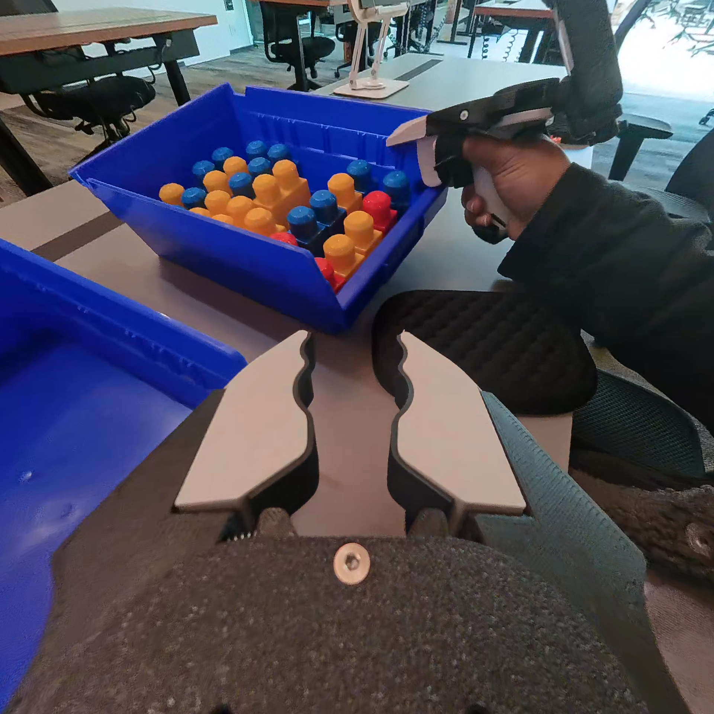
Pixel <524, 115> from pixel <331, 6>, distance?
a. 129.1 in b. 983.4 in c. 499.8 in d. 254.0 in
a. 129.1 in
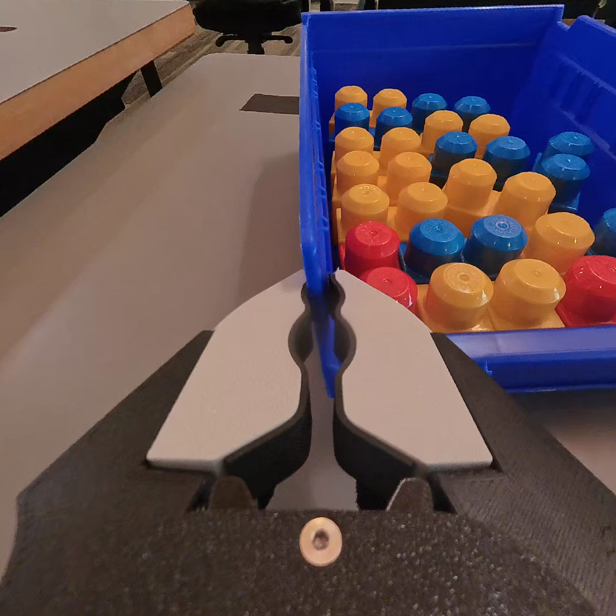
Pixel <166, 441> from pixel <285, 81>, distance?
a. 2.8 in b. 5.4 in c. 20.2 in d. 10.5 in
c. 20.2 in
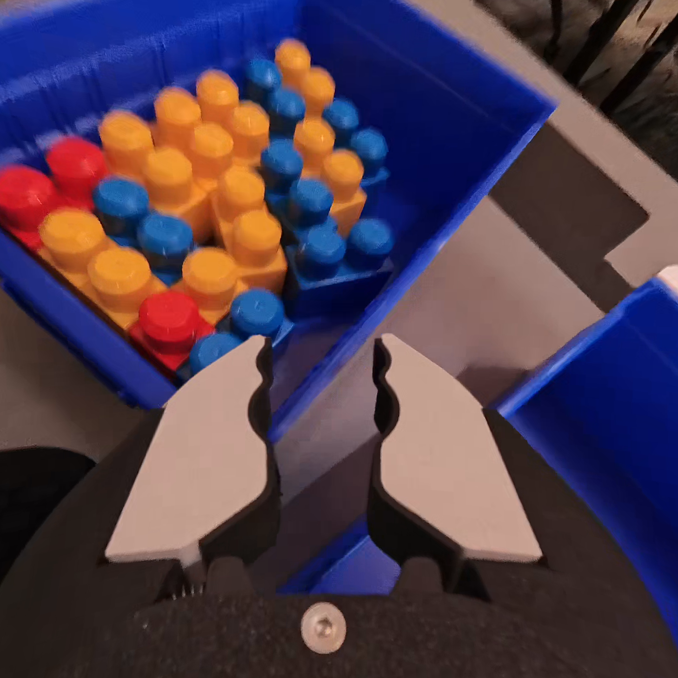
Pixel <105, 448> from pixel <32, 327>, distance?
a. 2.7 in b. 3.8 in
b. 3.8 in
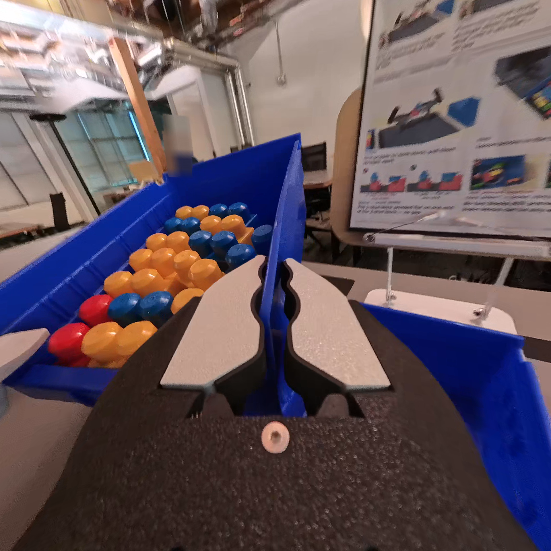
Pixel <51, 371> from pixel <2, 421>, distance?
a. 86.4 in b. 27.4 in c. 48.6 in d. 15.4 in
d. 15.4 in
